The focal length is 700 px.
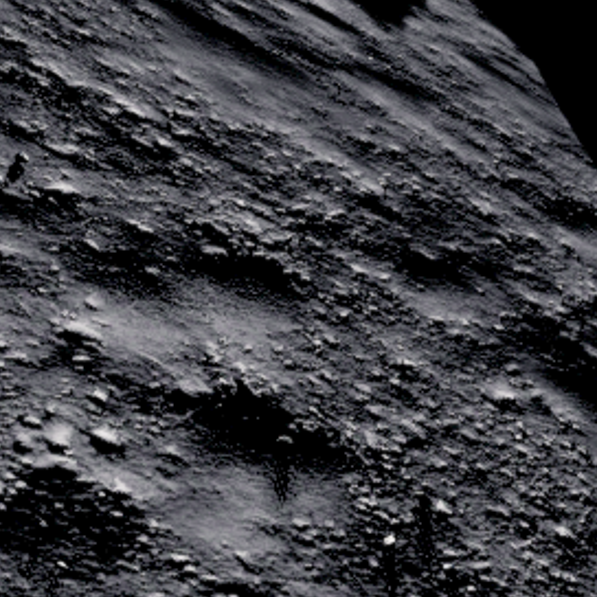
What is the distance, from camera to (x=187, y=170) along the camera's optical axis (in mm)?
4102

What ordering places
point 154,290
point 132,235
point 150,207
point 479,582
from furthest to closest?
1. point 150,207
2. point 132,235
3. point 154,290
4. point 479,582

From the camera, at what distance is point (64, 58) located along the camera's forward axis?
4559 millimetres

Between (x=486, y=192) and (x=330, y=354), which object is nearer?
(x=330, y=354)

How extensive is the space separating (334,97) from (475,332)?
2726 millimetres

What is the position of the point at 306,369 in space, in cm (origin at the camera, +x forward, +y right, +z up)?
(311, 4, -33)

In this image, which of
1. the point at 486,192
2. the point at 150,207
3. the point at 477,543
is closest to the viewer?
the point at 477,543

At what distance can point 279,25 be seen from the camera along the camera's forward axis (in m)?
6.75

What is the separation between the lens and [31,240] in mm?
3114

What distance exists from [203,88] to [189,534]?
11.5 ft

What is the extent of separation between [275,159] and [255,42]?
189 centimetres

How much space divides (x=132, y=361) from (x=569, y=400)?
2.39 m

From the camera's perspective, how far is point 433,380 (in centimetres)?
342

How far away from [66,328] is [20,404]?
45cm

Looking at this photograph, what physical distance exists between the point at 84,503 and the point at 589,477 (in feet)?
7.84

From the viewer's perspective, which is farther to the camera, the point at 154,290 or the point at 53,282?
the point at 154,290

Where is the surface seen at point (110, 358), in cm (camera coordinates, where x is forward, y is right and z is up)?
(272, -69, -25)

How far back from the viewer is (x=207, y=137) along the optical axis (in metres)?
4.51

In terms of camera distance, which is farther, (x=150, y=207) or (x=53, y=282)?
(x=150, y=207)

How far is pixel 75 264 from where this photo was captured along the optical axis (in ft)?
10.2

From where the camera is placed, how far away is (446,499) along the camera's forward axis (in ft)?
9.08

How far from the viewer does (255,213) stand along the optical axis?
4018 mm

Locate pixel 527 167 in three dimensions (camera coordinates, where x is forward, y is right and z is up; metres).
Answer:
(6.70, 2.14, 1.15)
